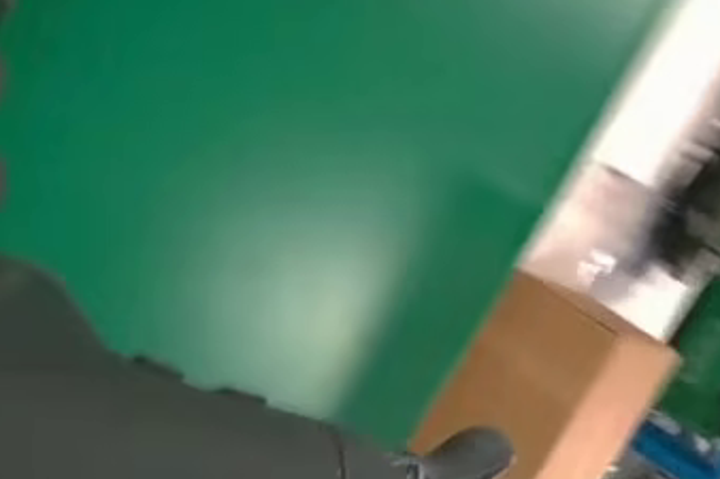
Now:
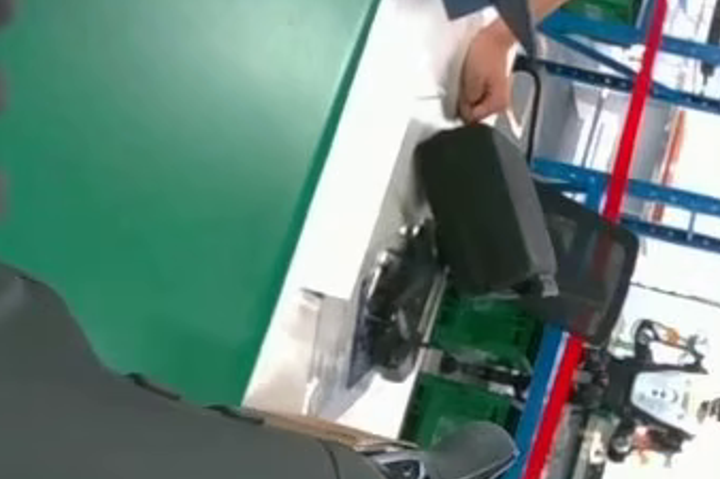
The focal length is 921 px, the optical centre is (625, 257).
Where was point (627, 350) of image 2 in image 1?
out of view
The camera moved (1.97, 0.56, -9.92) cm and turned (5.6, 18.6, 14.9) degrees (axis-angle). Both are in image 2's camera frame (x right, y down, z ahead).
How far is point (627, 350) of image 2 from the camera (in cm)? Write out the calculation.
Same point in image 1: out of view, so can't triangulate
Depth ≈ 426.4 cm
